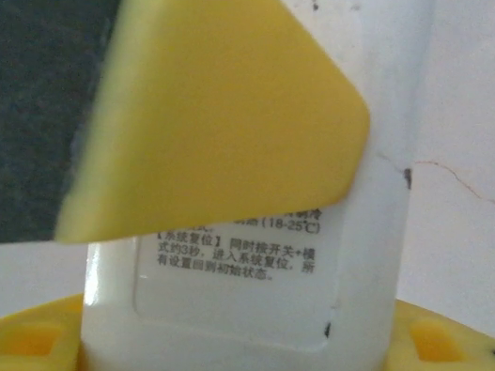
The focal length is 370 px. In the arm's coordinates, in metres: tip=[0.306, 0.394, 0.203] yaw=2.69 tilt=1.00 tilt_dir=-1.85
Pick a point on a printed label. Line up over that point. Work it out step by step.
Printed label: at (234, 263)
Spot straight below the gripper: (223, 305)
Error right in the picture ≈ 0.012 m
Error up in the picture ≈ -0.001 m
Picture right, in the arm's axes = (cos(yaw), sin(yaw)) = (cos(2.69), sin(2.69)) = (-0.900, 0.436)
Picture up, in the arm's axes = (-sin(yaw), cos(yaw)) = (-0.436, -0.900)
Move = error right · picture right + error up · picture up = 0.012 · (-0.900, 0.436) + (-0.001) · (-0.436, -0.900) = (-0.010, 0.006) m
Goal = tip + move = (0.306, 0.394) + (-0.010, 0.006) = (0.296, 0.400) m
Length of the move = √((-0.010)² + 0.006²) = 0.012 m
Lined up before moving (within 0.02 m)? 0.012 < 0.02, so yes
